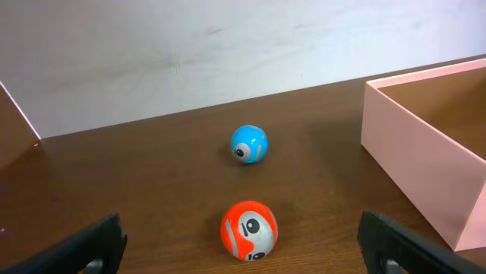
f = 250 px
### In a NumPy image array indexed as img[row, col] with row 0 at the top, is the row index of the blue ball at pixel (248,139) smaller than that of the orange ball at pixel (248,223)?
yes

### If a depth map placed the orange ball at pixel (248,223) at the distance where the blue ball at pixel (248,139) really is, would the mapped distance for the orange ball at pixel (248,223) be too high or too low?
too high

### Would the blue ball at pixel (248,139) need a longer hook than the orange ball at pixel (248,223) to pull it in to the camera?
yes

